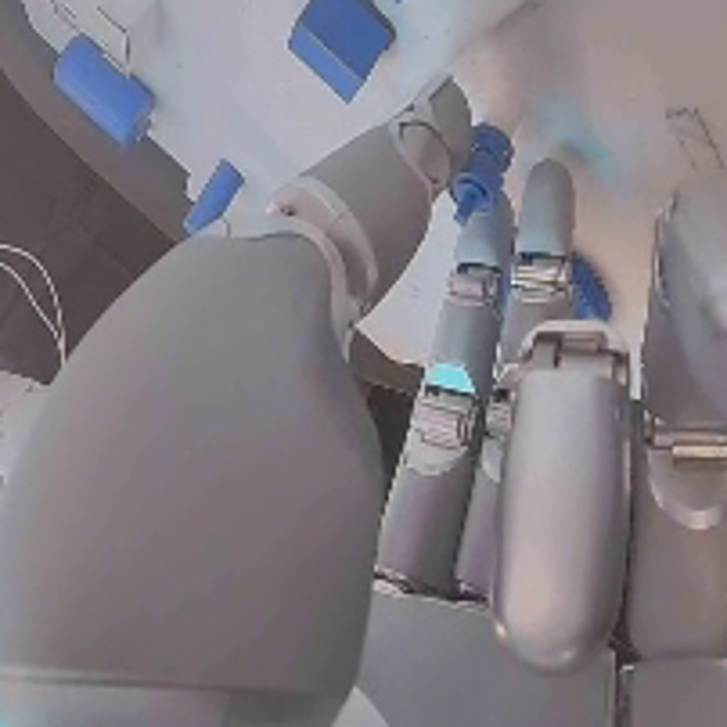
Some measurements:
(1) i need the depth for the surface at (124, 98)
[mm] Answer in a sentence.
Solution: The surface at (124, 98) sits about 254 mm away.
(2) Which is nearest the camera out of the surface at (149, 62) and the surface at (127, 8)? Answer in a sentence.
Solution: The closer one is the surface at (127, 8).
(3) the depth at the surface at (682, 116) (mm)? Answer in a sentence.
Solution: The depth is 94 mm.
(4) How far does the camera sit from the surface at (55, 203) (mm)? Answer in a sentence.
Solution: The depth is 1046 mm.
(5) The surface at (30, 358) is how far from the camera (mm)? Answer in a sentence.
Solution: The surface at (30, 358) sits about 1054 mm away.
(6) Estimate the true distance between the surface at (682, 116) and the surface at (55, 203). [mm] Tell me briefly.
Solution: Roughly 1297 mm.
